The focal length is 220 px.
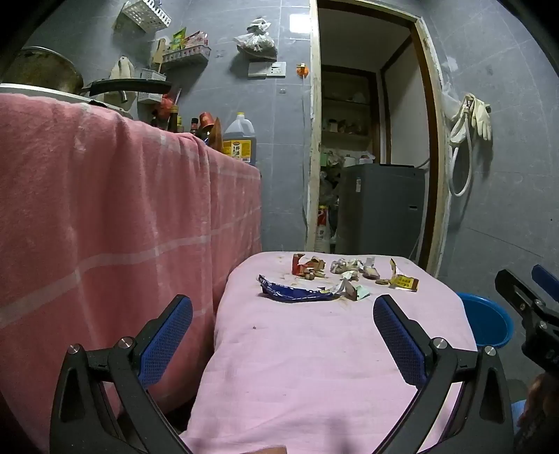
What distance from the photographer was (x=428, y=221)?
100.7 cm

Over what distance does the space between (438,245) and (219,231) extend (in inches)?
43.97

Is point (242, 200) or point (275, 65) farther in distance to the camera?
point (275, 65)

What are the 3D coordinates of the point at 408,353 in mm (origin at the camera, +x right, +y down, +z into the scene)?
(52, 49, 67)

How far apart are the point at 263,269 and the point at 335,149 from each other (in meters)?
1.978

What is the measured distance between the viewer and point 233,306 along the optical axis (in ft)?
1.045

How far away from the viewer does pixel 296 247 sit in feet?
3.167

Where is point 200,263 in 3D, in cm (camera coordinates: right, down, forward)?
(-11.1, 3.8, 28.0)

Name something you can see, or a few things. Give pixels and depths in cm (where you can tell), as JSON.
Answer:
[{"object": "blue wrapper", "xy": [293, 292], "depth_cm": 34.1}, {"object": "red wrapper", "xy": [298, 267], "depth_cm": 44.3}, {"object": "pink checked cloth", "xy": [105, 210], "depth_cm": 11.8}, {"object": "blue basin", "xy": [486, 325]}, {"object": "yellow packet", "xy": [405, 281], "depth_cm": 35.3}]

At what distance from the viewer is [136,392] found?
40 mm

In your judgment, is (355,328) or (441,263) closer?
(355,328)

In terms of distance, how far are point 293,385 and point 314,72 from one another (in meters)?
1.100

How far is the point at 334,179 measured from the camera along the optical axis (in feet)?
5.912

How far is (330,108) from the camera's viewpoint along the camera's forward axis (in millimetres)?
1969

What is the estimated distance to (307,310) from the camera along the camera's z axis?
0.991 feet

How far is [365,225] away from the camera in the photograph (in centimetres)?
128.6

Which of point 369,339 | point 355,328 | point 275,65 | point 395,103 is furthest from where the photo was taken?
point 395,103

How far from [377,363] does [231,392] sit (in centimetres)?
16.1
